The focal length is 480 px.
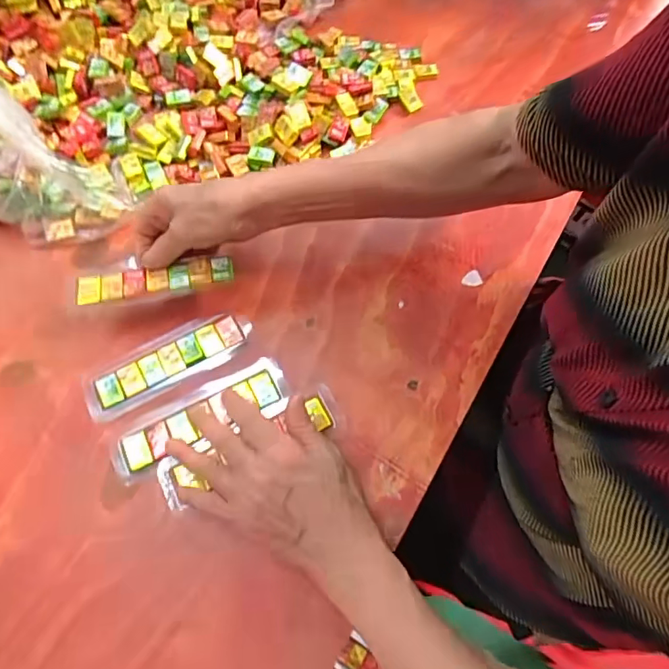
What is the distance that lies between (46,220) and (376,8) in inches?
17.79

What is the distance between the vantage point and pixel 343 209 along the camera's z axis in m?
0.380

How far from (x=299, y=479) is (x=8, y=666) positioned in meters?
0.218

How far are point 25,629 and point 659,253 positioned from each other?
44.6cm

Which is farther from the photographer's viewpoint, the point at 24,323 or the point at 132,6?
the point at 132,6

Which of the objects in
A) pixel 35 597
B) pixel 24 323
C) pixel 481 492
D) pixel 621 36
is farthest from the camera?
pixel 621 36

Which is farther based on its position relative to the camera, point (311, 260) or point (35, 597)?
point (311, 260)

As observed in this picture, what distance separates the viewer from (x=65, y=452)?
369 mm

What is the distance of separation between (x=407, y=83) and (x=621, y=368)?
1.320 feet

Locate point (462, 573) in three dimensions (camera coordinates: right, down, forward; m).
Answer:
(0.122, 0.228, 0.460)

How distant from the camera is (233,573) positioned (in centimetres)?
33.0

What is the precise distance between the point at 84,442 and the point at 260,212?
8.76 inches

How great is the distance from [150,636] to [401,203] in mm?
354

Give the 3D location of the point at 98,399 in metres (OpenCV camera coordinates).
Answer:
(-0.184, 0.051, 0.377)

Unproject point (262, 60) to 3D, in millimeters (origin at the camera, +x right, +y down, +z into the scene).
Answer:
(-80, -304, 537)

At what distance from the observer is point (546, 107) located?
316mm

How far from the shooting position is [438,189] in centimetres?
37.2

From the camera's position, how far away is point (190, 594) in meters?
0.327

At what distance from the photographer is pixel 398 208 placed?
0.387 metres

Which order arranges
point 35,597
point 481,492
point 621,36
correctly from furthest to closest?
point 621,36 > point 481,492 > point 35,597

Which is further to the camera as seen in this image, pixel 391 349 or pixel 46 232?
pixel 46 232

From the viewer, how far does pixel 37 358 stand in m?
0.404

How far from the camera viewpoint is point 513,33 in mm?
584
